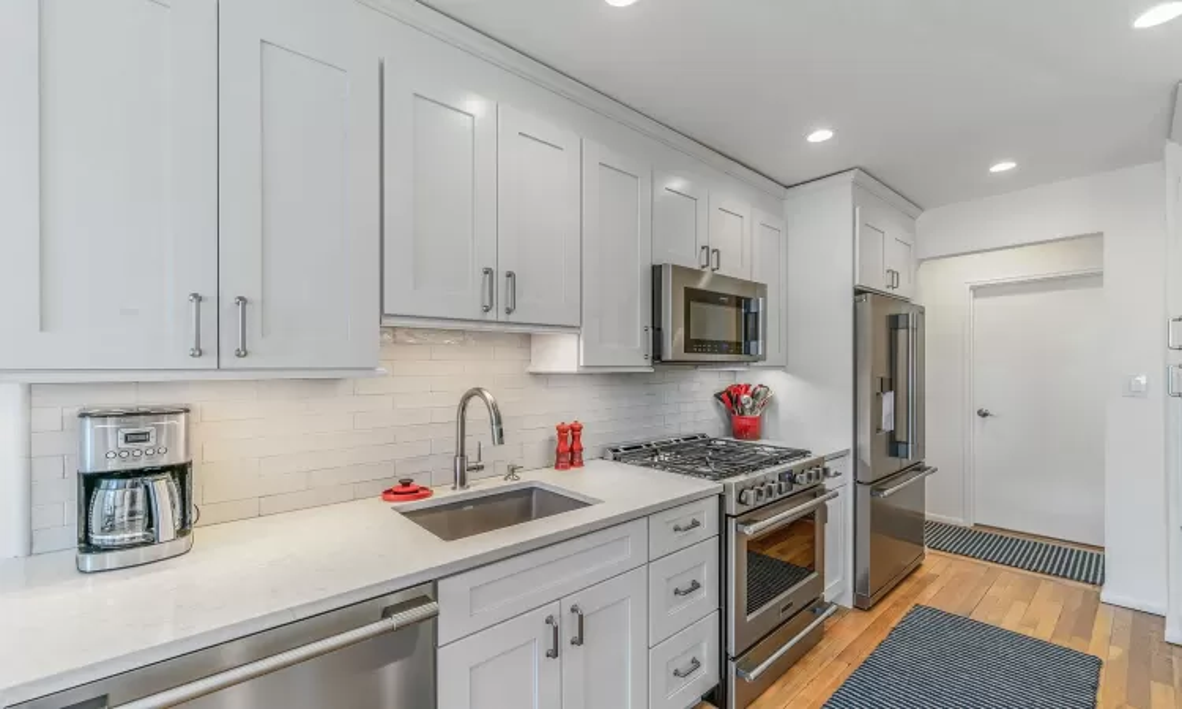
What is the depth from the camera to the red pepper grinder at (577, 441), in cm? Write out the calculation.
Edge pixels: (576, 421), (577, 467)
True size parallel to the image plane ≈ 21.1 cm
Apparent size = √((577 − 576)² + (467 − 421)²) = 46 px
Focal length ≈ 540 px
Distance from the camera = focal length × true size / apparent size = 540 × 21.1 / 46 = 247.7 cm
